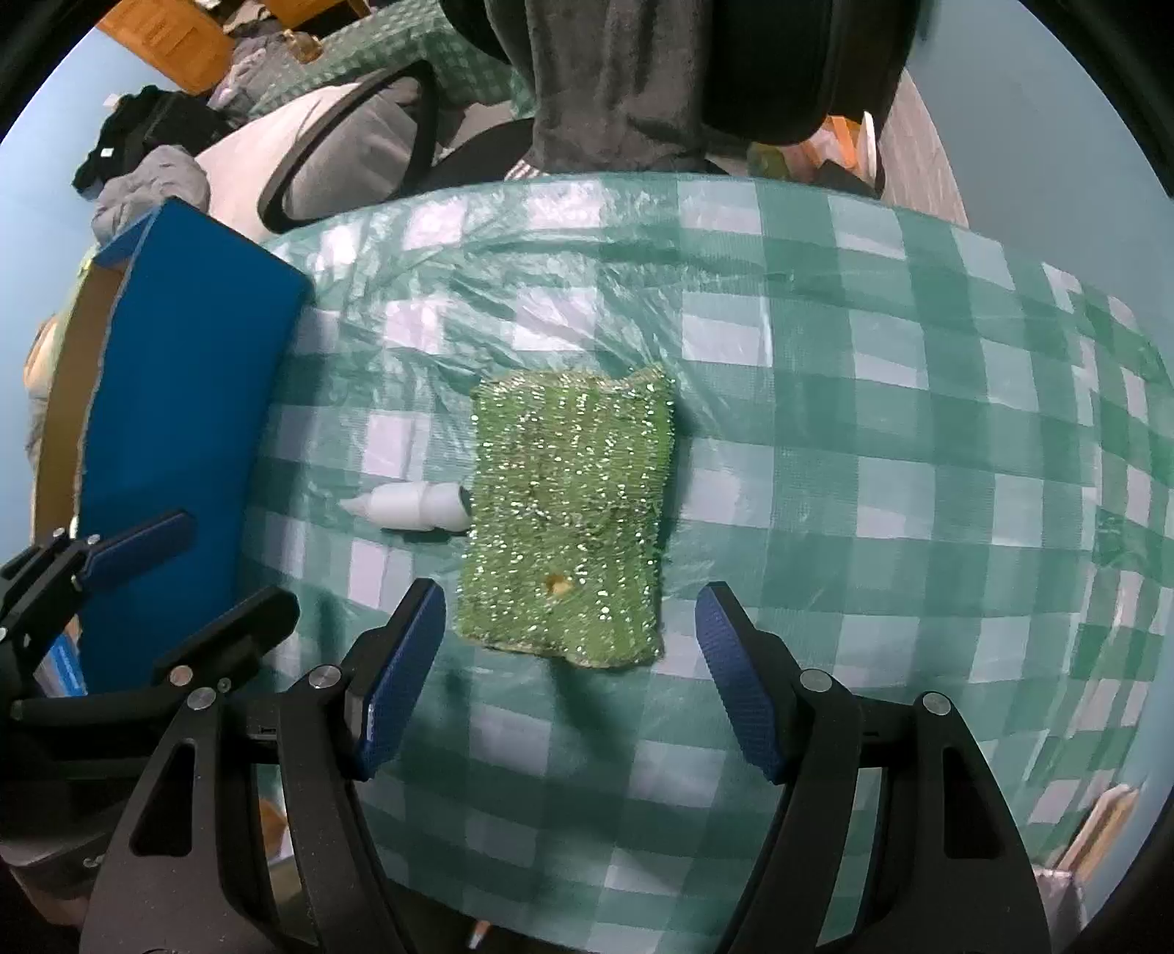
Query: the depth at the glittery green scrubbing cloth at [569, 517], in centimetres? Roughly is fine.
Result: 15 cm
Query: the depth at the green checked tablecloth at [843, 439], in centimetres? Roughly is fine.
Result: 14 cm
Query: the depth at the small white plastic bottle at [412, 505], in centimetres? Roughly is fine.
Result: 17 cm
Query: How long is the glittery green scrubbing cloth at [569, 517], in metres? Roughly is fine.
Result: 0.11 m
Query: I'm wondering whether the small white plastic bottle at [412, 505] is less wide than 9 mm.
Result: no
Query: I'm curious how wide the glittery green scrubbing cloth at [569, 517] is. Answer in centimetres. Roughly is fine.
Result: 7 cm
